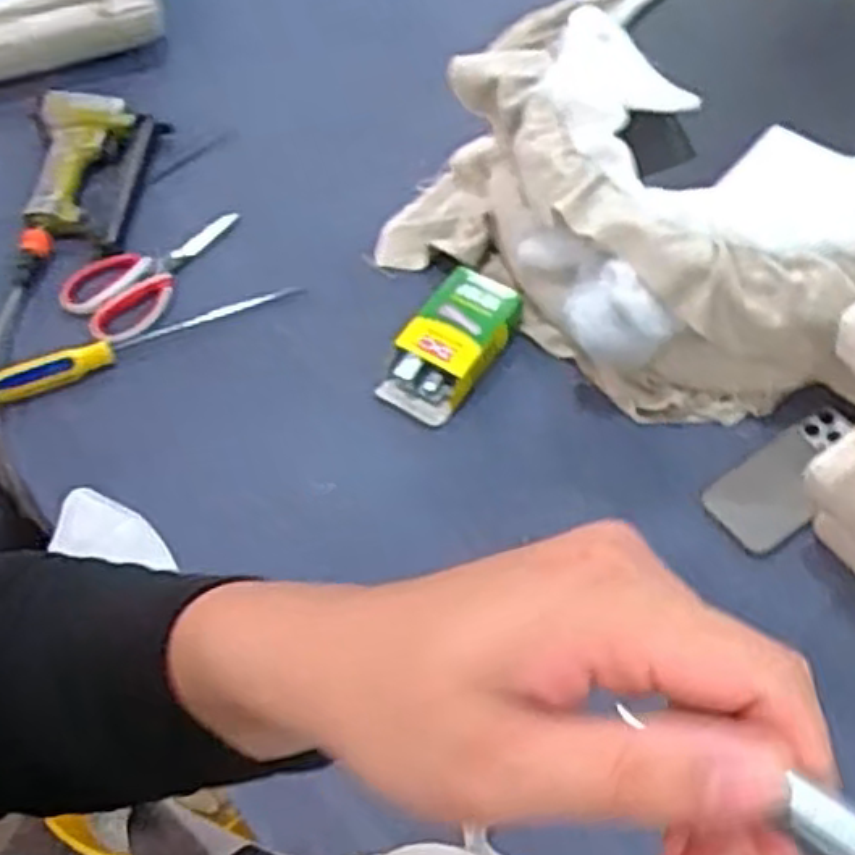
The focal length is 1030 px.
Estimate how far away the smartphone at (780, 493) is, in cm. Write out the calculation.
Opposite edges: (719, 526), (854, 423)
True span across the line of sight ≈ 15.2 cm
Span in pixels = √((854 - 719)² + (526 - 423)²) = 170 px
Depth = focal length · true span / span in pixels = 1030 · 15.2 / 170 = 92.1 cm
